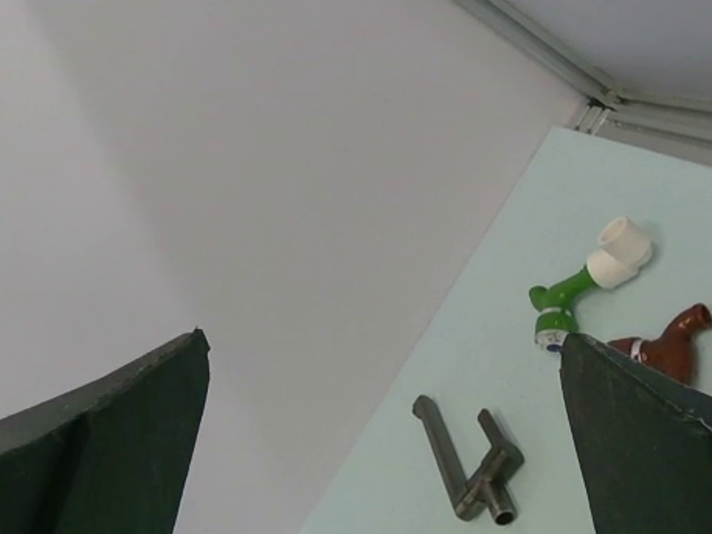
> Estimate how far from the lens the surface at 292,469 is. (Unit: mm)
In camera coordinates, the surface at 292,469 has a depth of 895 millimeters.
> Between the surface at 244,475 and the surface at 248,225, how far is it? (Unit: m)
The segment joining the surface at 248,225 and the surface at 244,475 has a length of 0.376 meters.
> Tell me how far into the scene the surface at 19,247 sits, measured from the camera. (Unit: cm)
The surface at 19,247 sits 72.3 centimeters from the camera.
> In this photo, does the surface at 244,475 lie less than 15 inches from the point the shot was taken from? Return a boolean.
false
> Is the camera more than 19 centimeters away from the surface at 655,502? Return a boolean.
false
